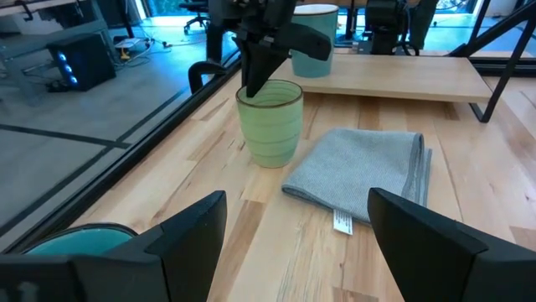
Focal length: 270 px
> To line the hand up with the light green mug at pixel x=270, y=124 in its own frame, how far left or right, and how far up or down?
Left: 1.2 cm, down: 2.3 cm
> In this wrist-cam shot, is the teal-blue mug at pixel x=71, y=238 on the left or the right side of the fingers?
Left
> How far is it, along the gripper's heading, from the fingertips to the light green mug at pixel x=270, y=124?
22.2 cm
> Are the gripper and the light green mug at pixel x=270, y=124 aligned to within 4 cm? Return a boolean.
True
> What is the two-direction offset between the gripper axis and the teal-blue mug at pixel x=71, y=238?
Left: 16.1 cm, down: 7.4 cm
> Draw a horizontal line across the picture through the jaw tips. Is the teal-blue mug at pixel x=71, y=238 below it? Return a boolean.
True
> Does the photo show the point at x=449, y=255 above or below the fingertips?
Below
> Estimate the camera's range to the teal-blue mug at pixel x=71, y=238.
20.3 cm
